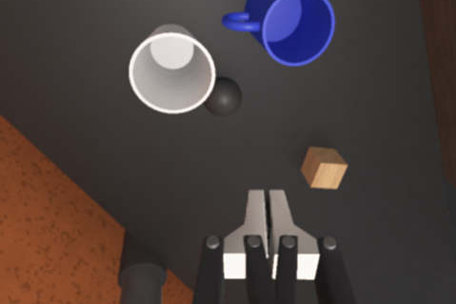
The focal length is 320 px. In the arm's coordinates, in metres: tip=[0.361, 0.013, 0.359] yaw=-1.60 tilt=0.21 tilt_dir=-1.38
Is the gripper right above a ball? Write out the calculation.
Ball: at (224, 97)
Where the gripper would land: (202, 34)
Error right in the picture ~ 0.019 m
Error up in the picture ~ -0.068 m
Picture right, in the arm's axes = (cos(yaw), sin(yaw)) = (cos(-1.60), sin(-1.60)) = (-0.029, -1.000)
Picture up, in the arm's axes = (-sin(yaw), cos(yaw)) = (1.000, -0.029)
Move = error right * picture right + error up * picture up = 0.019 * (-0.029, -1.000) + (-0.068) * (1.000, -0.029) = (-0.069, -0.017) m
Target = tip + move = (0.361, 0.013) + (-0.069, -0.017) = (0.292, -0.004) m
Distance to move = sqrt((-0.069)**2 + (-0.017)**2) = 0.071 m
Lined up (within 0.02 m)? 0.071 >= 0.02, so no
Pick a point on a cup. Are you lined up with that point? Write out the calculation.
Cup: at (171, 70)
Where the gripper would land: (202, 34)
Error right in the picture ~ -0.044 m
Error up in the picture ~ -0.043 m
Picture right, in the arm's axes = (cos(yaw), sin(yaw)) = (cos(-1.60), sin(-1.60)) = (-0.029, -1.000)
Picture up, in the arm's axes = (-sin(yaw), cos(yaw)) = (1.000, -0.029)
Move = error right * picture right + error up * picture up = -0.044 * (-0.029, -1.000) + (-0.043) * (1.000, -0.029) = (-0.042, 0.045) m
Target = tip + move = (0.361, 0.013) + (-0.042, 0.045) = (0.319, 0.058) m
Distance to move = sqrt((-0.042)**2 + 0.045**2) = 0.062 m
Lined up (within 0.02 m)? 0.062 >= 0.02, so no
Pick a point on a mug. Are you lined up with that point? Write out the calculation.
Mug: at (287, 22)
Where the gripper would land: (202, 34)
Error right in the picture ~ 0.115 m
Error up in the picture ~ 0.012 m
Picture right, in the arm's axes = (cos(yaw), sin(yaw)) = (cos(-1.60), sin(-1.60)) = (-0.029, -1.000)
Picture up, in the arm's axes = (-sin(yaw), cos(yaw)) = (1.000, -0.029)
Move = error right * picture right + error up * picture up = 0.115 * (-0.029, -1.000) + 0.012 * (1.000, -0.029) = (0.009, -0.115) m
Target = tip + move = (0.361, 0.013) + (0.009, -0.115) = (0.370, -0.102) m
Distance to move = sqrt(0.009**2 + (-0.115)**2) = 0.115 m
Lined up (within 0.02 m)? 0.115 >= 0.02, so no
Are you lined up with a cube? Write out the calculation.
Cube: at (323, 168)
Where the gripper would land: (202, 34)
Error right in the picture ~ 0.175 m
Error up in the picture ~ -0.206 m
Picture right, in the arm's axes = (cos(yaw), sin(yaw)) = (cos(-1.60), sin(-1.60)) = (-0.029, -1.000)
Picture up, in the arm's axes = (-sin(yaw), cos(yaw)) = (1.000, -0.029)
Move = error right * picture right + error up * picture up = 0.175 * (-0.029, -1.000) + (-0.206) * (1.000, -0.029) = (-0.211, -0.169) m
Target = tip + move = (0.361, 0.013) + (-0.211, -0.169) = (0.150, -0.156) m
Distance to move = sqrt((-0.211)**2 + (-0.169)**2) = 0.270 m
Lined up (within 0.02 m)? 0.270 >= 0.02, so no
